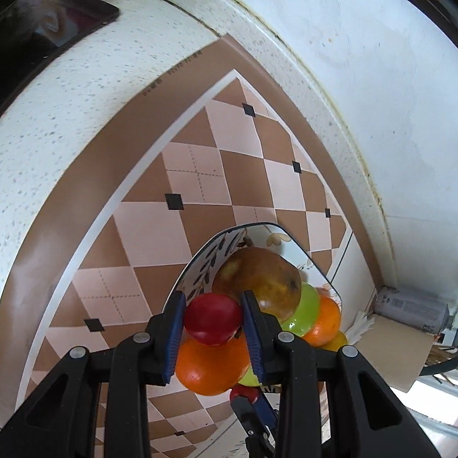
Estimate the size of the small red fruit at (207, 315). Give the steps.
Actual size ≈ 2.9 cm
Opposite edges: (188, 305), (236, 332)
Size in the image = sqrt((236 - 188)^2 + (332 - 305)^2) = 55 px
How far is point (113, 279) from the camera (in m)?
0.15
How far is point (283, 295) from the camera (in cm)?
13.3
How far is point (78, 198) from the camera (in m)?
0.13
